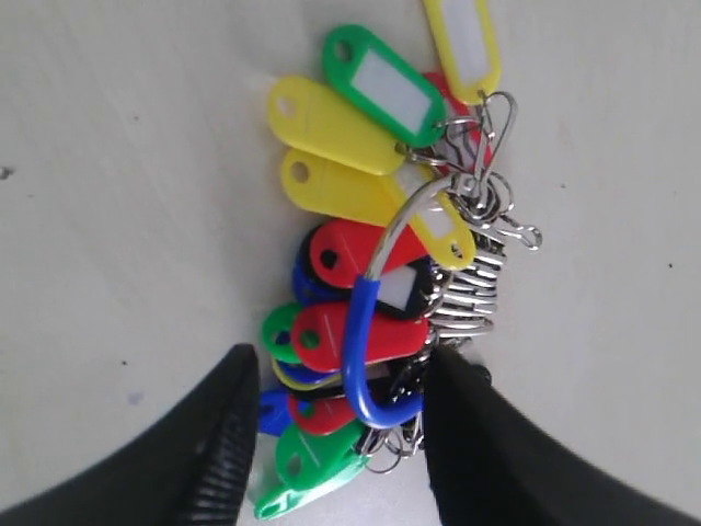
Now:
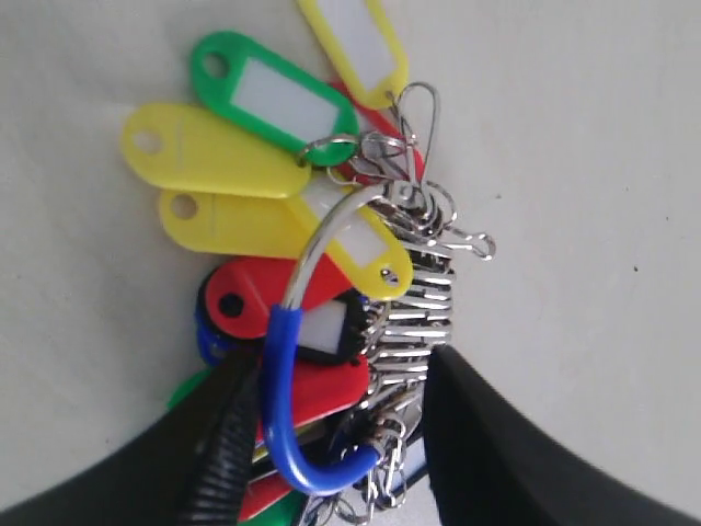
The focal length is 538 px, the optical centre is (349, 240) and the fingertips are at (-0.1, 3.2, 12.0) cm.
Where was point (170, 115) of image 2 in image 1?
[303, 88]
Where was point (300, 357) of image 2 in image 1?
[377, 307]
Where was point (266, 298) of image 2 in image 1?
[357, 258]
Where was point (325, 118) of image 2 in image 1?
[421, 108]
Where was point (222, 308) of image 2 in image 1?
[322, 260]
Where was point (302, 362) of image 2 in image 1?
[377, 312]
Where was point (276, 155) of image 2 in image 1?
[379, 134]
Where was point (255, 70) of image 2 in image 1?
[372, 60]
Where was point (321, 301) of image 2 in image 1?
[404, 262]
